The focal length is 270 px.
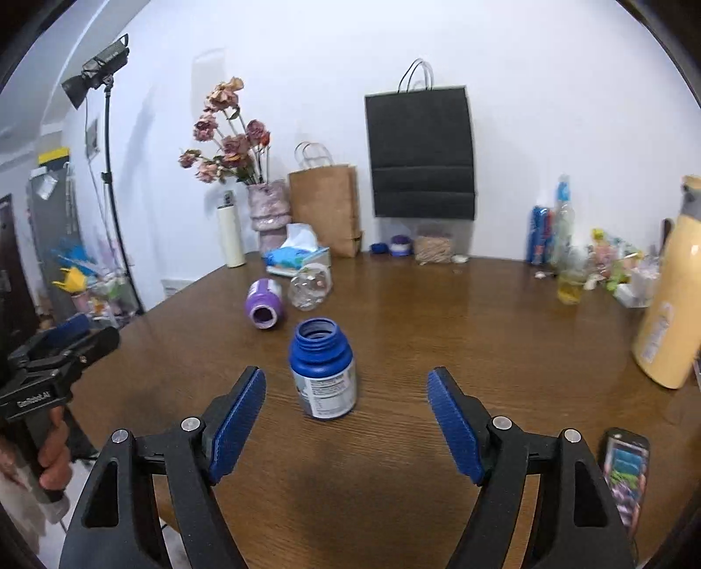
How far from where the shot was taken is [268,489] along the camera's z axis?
18.6 cm

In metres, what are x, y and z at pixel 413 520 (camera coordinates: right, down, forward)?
(0.052, 0.175, 0.152)

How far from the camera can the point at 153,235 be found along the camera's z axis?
111.9 cm

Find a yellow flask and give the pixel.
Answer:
(670, 307)

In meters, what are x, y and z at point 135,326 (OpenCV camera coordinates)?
(-0.475, 0.068, 0.465)

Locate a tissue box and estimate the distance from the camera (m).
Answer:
(298, 256), 0.610 m

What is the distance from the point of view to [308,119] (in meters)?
0.67

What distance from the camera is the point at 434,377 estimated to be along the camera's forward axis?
105mm

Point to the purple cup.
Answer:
(263,304)

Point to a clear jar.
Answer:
(311, 287)

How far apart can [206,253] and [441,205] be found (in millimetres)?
947

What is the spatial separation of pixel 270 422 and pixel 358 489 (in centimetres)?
12.1

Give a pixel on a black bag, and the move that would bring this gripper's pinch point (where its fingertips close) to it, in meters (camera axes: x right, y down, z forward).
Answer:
(421,153), offset (0.164, -0.354, 0.395)

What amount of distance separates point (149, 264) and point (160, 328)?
3.586ft

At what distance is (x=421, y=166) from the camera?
538 mm

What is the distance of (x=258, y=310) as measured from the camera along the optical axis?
418mm

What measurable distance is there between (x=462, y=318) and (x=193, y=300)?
575 millimetres

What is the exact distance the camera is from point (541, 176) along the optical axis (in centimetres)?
53.1

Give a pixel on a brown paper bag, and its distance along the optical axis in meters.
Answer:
(324, 210), 0.728 meters

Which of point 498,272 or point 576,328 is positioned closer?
point 576,328

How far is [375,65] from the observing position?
0.54 meters

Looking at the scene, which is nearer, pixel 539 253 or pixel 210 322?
pixel 210 322
